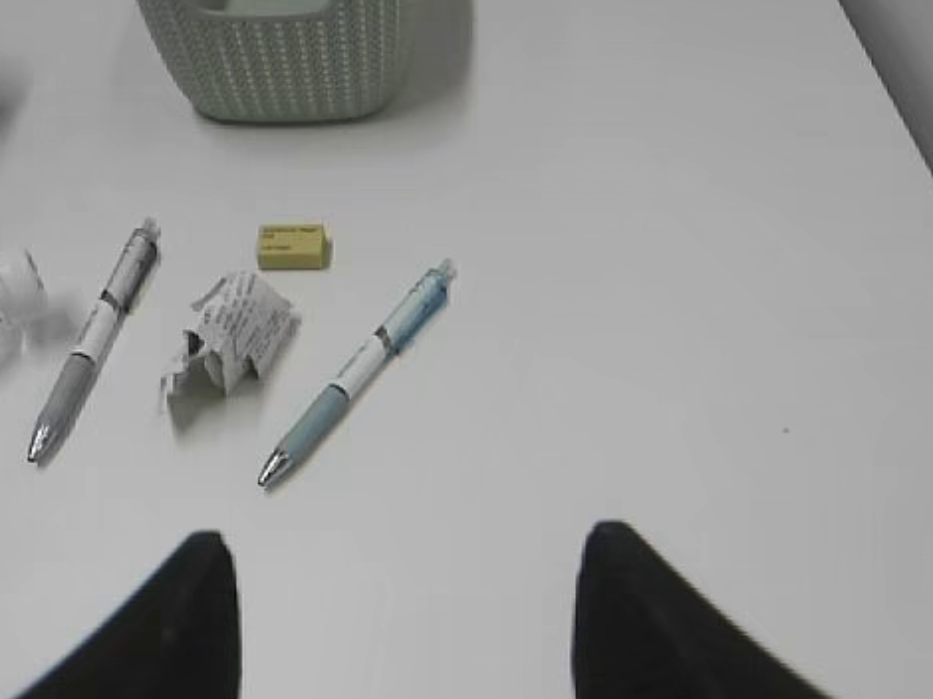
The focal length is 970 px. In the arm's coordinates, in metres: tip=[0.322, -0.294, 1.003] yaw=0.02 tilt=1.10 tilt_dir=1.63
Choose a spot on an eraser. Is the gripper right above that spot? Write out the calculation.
Eraser: at (288, 247)
Spot straight below the gripper: below the image
Gap right in the image ~ -0.068 m
Gap up in the image ~ 0.292 m
Image right, in the arm's axes = (cos(yaw), sin(yaw)) = (cos(0.02), sin(0.02)) = (1.000, 0.020)
Image up, in the arm's axes = (-sin(yaw), cos(yaw)) = (-0.020, 1.000)
Move = gap right * image right + gap up * image up = -0.068 * (1.000, 0.020) + 0.292 * (-0.020, 1.000) = (-0.074, 0.291) m
Target = tip + move = (0.322, -0.294) + (-0.074, 0.291) = (0.248, -0.003) m
Length of the move = sqrt((-0.074)**2 + 0.291**2) = 0.300 m
Lined up (within 0.02 m)? 0.300 >= 0.02, so no
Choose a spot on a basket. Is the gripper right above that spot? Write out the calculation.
Basket: at (284, 38)
Spot straight below the gripper: below the image
Gap right in the image ~ -0.066 m
Gap up in the image ~ 0.385 m
Image right, in the arm's axes = (cos(yaw), sin(yaw)) = (cos(0.02), sin(0.02)) = (1.000, 0.020)
Image up, in the arm's axes = (-sin(yaw), cos(yaw)) = (-0.020, 1.000)
Move = gap right * image right + gap up * image up = -0.066 * (1.000, 0.020) + 0.385 * (-0.020, 1.000) = (-0.074, 0.384) m
Target = tip + move = (0.322, -0.294) + (-0.074, 0.384) = (0.248, 0.090) m
Length of the move = sqrt((-0.074)**2 + 0.384**2) = 0.391 m
Lined up (within 0.02 m)? 0.391 >= 0.02, so no
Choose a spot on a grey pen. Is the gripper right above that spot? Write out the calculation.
Grey pen: at (139, 257)
Spot straight below the gripper: below the image
Gap right in the image ~ -0.140 m
Gap up in the image ~ 0.293 m
Image right, in the arm's axes = (cos(yaw), sin(yaw)) = (cos(0.02), sin(0.02)) = (1.000, 0.020)
Image up, in the arm's axes = (-sin(yaw), cos(yaw)) = (-0.020, 1.000)
Move = gap right * image right + gap up * image up = -0.140 * (1.000, 0.020) + 0.293 * (-0.020, 1.000) = (-0.146, 0.290) m
Target = tip + move = (0.322, -0.294) + (-0.146, 0.290) = (0.176, -0.004) m
Length of the move = sqrt((-0.146)**2 + 0.290**2) = 0.325 m
Lined up (within 0.02 m)? 0.325 >= 0.02, so no
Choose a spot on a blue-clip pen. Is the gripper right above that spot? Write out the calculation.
Blue-clip pen: at (429, 294)
Spot straight below the gripper: below the image
Gap right in the image ~ -0.002 m
Gap up in the image ~ 0.259 m
Image right, in the arm's axes = (cos(yaw), sin(yaw)) = (cos(0.02), sin(0.02)) = (1.000, 0.020)
Image up, in the arm's axes = (-sin(yaw), cos(yaw)) = (-0.020, 1.000)
Move = gap right * image right + gap up * image up = -0.002 * (1.000, 0.020) + 0.259 * (-0.020, 1.000) = (-0.007, 0.259) m
Target = tip + move = (0.322, -0.294) + (-0.007, 0.259) = (0.315, -0.035) m
Length of the move = sqrt((-0.007)**2 + 0.259**2) = 0.259 m
Lined up (within 0.02 m)? 0.259 >= 0.02, so no
